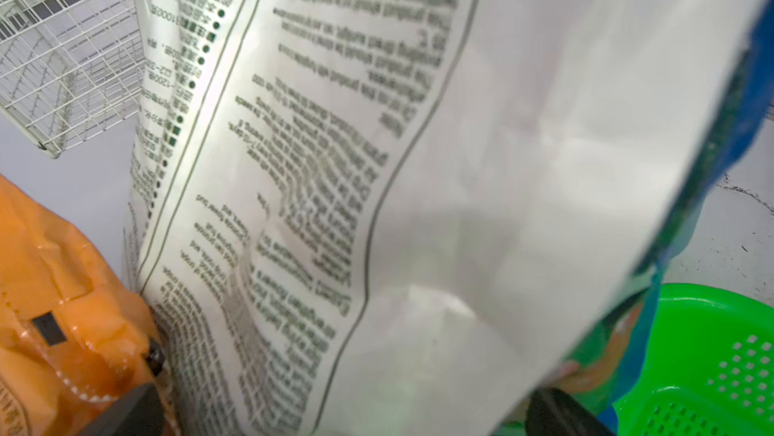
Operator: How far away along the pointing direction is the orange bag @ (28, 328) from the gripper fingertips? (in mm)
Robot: 9
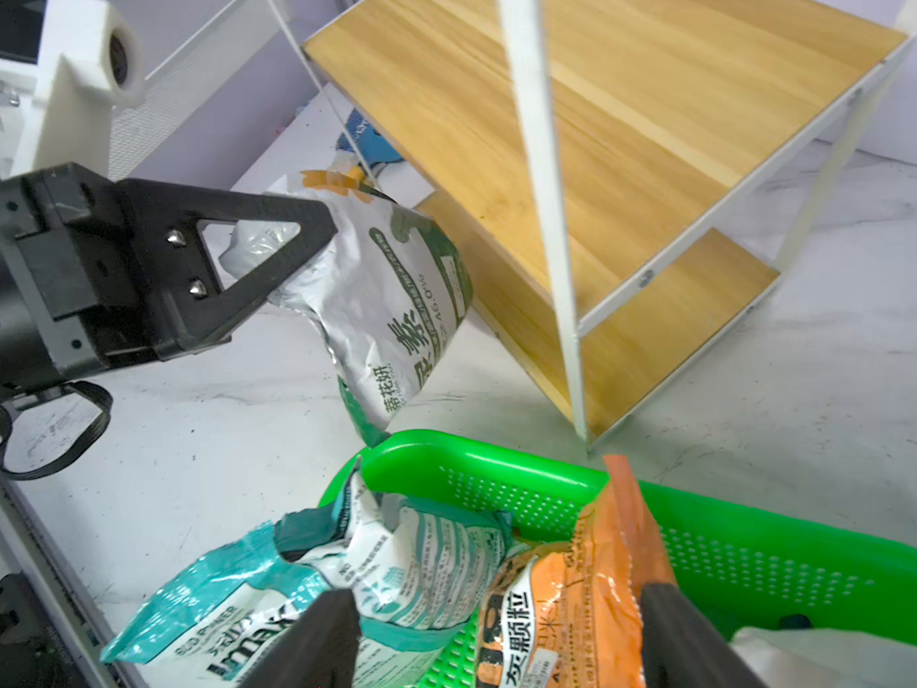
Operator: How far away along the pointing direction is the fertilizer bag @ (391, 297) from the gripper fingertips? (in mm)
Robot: 160
